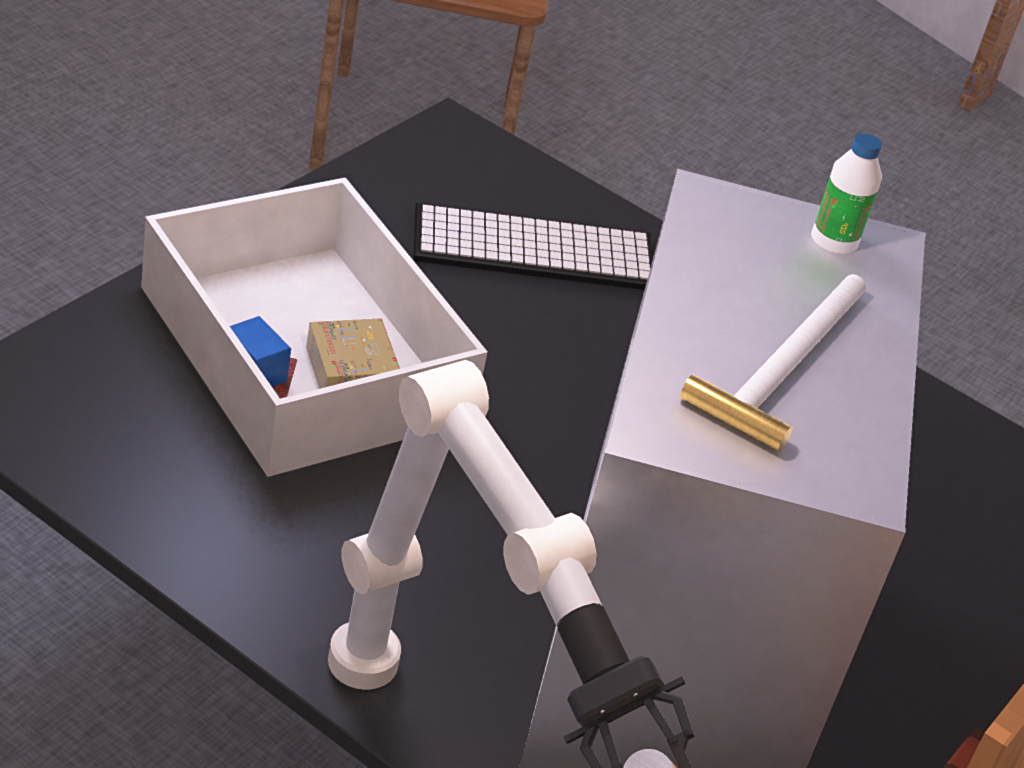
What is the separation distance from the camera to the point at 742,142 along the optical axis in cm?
447.8

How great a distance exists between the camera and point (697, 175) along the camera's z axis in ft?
7.321

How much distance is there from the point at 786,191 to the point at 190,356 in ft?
6.809

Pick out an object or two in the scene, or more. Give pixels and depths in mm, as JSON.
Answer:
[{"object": "bottle", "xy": [849, 196], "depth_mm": 2115}, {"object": "keyboard", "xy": [532, 246], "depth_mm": 2895}]

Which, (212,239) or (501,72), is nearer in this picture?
(212,239)

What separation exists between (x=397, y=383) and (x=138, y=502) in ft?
1.155

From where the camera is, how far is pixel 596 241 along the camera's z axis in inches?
115.51

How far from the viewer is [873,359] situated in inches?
79.79

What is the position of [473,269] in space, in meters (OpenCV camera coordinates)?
(-0.056, -0.166, 2.856)

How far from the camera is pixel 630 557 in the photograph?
1.922 meters

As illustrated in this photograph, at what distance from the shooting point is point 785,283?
2.102 metres

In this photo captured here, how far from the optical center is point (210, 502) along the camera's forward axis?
240.9cm

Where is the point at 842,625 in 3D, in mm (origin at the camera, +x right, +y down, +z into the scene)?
(322, 236, 1921)

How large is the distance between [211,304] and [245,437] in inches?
6.90

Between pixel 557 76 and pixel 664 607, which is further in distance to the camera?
pixel 557 76

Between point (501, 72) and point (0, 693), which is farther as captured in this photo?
point (501, 72)

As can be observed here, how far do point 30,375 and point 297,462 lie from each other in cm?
36.9

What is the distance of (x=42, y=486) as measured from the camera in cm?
238.1
